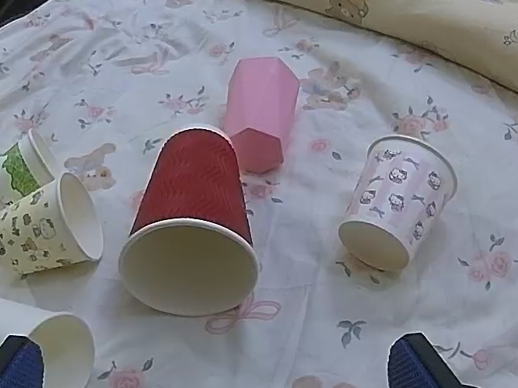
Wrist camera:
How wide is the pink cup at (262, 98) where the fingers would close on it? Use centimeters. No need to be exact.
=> About 6 cm, judging by the image.
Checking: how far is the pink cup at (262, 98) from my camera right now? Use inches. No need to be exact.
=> About 16 in from the camera.
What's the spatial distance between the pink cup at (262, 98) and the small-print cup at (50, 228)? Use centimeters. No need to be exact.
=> Approximately 20 cm.
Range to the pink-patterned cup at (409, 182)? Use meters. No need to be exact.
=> Looks like 0.29 m.
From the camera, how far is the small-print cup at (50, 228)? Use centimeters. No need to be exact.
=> Around 32 cm.
